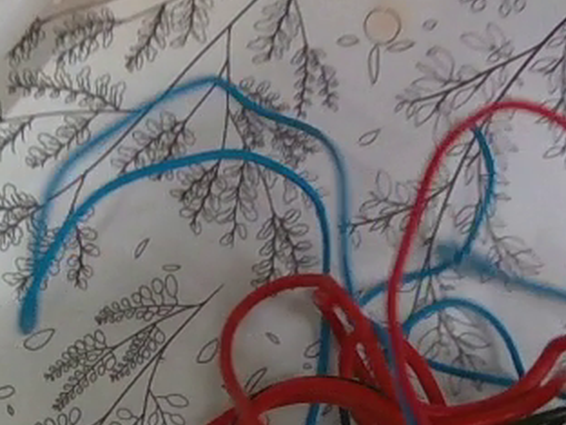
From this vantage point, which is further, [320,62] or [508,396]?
[320,62]

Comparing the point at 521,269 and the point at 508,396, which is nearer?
the point at 508,396

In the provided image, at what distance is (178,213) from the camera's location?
0.161 metres

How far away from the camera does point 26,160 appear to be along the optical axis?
0.521 feet

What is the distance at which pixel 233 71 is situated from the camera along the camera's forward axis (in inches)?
6.50

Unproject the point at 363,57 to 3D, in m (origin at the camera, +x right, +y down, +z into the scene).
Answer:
(0.019, -0.037, 0.168)

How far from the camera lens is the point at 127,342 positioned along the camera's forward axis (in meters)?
0.157

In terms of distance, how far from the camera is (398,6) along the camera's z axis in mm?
170

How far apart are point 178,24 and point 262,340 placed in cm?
7.6

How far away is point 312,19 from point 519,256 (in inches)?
2.94

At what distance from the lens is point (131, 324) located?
0.157 m

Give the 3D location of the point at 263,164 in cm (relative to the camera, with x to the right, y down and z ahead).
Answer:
(-0.4, -1.1, 16.3)

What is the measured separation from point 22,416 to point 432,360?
3.58 inches

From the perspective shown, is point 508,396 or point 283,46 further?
point 283,46

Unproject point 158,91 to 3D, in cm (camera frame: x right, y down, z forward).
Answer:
(-2.9, -2.8, 16.3)

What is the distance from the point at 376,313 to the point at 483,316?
0.025m

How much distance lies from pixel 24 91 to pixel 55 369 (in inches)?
2.47

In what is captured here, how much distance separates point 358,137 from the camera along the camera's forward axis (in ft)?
0.545

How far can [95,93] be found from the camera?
16.2 centimetres

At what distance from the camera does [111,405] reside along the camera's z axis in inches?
6.10

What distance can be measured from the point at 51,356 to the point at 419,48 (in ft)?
0.363
